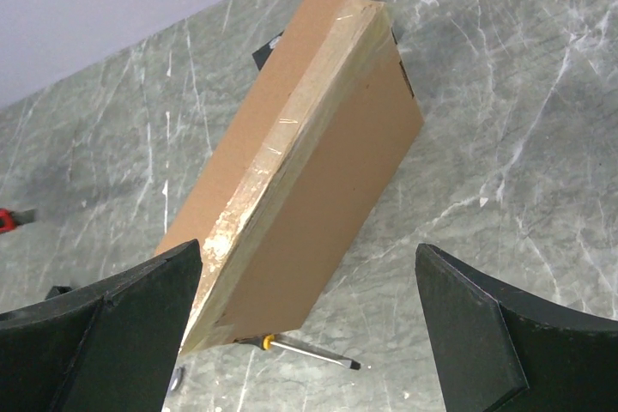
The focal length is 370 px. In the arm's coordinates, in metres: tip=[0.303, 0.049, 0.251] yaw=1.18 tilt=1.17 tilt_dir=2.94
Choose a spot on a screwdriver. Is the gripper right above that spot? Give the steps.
Screwdriver: pixel (347, 362)
Spot straight below the gripper: (421, 282)
Offset right in the image ≈ -0.077 m
Offset up in the image ≈ -0.077 m
Image right, in the arm's axes = (cos(yaw), sin(yaw)) = (cos(1.18), sin(1.18)) = (0.381, 0.925)
Image up, in the arm's axes = (-sin(yaw), cos(yaw)) = (-0.925, 0.381)
Move = offset right × image right + offset up × image up = -0.077 × (0.381, 0.925) + (-0.077) × (-0.925, 0.381) = (0.042, -0.101) m
Target = tip + move = (0.303, 0.049) + (0.042, -0.101) = (0.345, -0.052) m
Distance to move = √(0.042² + (-0.101)²) = 0.109 m
Lined up (within 0.02 m)? 0.109 ≥ 0.02, so no
